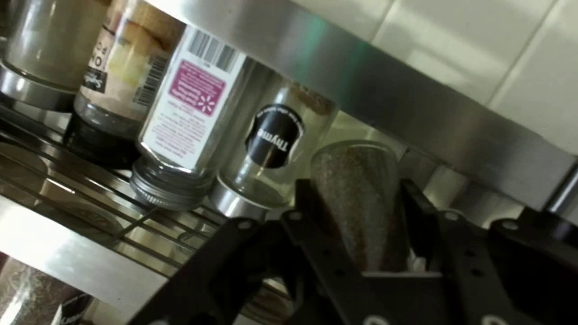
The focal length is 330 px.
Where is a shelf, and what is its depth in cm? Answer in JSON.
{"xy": [433, 117], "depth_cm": 12.4}
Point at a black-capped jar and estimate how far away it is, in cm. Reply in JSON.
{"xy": [122, 76], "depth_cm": 16.6}
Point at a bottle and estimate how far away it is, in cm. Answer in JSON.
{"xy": [190, 99], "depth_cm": 16.0}
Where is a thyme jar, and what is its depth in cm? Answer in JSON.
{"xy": [272, 136], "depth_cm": 16.0}
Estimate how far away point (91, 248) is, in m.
0.14
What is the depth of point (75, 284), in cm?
14.6
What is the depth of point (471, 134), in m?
0.12
